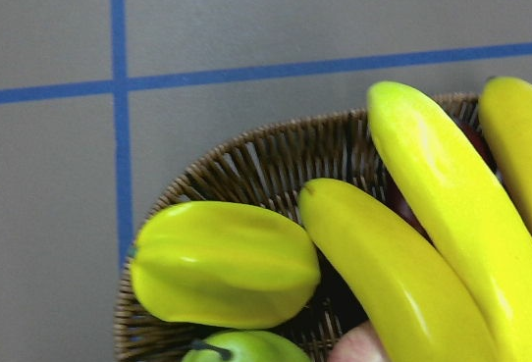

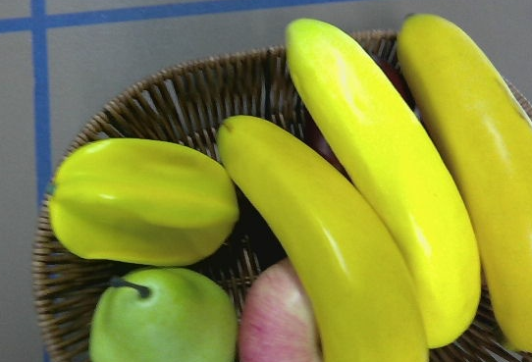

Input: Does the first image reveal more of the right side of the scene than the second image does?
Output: no
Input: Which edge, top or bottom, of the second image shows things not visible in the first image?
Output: bottom
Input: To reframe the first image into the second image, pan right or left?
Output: right
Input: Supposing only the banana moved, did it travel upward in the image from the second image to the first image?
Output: no
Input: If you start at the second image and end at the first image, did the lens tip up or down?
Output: up
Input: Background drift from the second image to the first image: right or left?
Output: right
